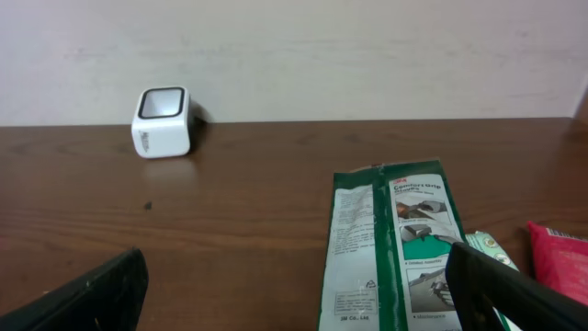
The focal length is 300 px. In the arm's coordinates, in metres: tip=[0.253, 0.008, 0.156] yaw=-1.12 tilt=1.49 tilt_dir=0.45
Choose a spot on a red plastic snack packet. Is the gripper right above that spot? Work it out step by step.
Red plastic snack packet: pixel (560, 249)
Where the gripper would land: below the picture
Error right in the picture ≈ 0.235 m
Error up in the picture ≈ 0.130 m
Picture right, in the arm's axes = (cos(yaw), sin(yaw)) = (cos(-1.12), sin(-1.12)) = (0.436, -0.900)
Picture up, in the arm's axes = (-sin(yaw), cos(yaw)) = (0.900, 0.436)
Move = error right × picture right + error up × picture up = 0.235 × (0.436, -0.900) + 0.130 × (0.900, 0.436) = (0.219, -0.155) m
New position = tip + move = (0.253, 0.008) + (0.219, -0.155) = (0.472, -0.147) m
Distance to move = √(0.219² + (-0.155)²) = 0.268 m
Lined up (within 0.02 m)? 0.268 ≥ 0.02, so no
